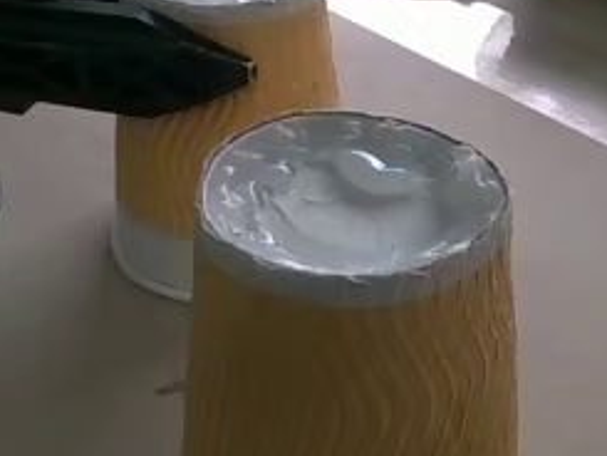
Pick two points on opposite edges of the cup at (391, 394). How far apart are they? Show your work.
True span ~ 5.8 cm
Opposite edges: (187, 394), (514, 394)
Span in the image = 514 - 187 = 327 px
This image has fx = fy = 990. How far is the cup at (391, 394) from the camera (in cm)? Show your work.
Depth = focal length * true span / span in the image = 990 * 5.8 / 327 = 17.6 cm
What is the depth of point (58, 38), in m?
0.24
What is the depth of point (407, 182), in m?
0.17
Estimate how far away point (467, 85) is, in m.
0.37
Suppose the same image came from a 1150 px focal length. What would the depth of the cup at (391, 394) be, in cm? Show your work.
Depth = focal length * true span / span in the image = 1150 * 5.8 / 327 = 20.4 cm
